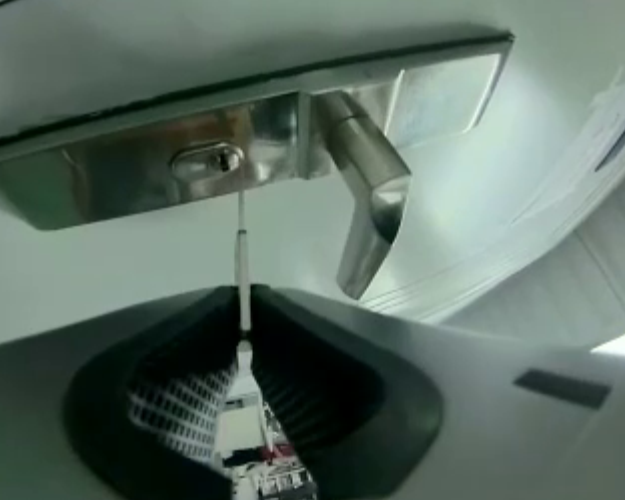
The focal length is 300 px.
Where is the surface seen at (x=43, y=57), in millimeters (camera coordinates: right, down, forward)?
(-101, -67, 68)

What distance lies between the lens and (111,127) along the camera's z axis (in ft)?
0.337

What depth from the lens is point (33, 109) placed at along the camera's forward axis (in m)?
0.085

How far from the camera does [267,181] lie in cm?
16.8

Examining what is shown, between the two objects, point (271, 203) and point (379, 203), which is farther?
point (271, 203)

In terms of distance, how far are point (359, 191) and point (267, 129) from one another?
5.2cm

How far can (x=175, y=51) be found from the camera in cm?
9.1

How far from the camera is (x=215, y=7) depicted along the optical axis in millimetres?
82

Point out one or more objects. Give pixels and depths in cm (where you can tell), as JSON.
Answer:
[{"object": "key", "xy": [241, 273]}, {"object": "plate", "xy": [93, 177], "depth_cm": 12.1}, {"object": "keyhole", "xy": [211, 159], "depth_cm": 13.7}, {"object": "handle", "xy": [367, 207], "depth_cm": 13.7}]

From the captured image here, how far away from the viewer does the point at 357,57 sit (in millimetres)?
128

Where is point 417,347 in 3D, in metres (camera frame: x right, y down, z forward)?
(0.025, 0.023, 0.075)

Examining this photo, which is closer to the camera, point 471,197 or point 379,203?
point 379,203

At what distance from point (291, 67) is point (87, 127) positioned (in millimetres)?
99

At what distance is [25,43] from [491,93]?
26.3cm

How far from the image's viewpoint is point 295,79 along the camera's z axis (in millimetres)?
120

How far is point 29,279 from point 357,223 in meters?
0.274

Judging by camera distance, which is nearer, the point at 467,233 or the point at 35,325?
the point at 35,325

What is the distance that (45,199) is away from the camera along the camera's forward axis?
0.121 metres
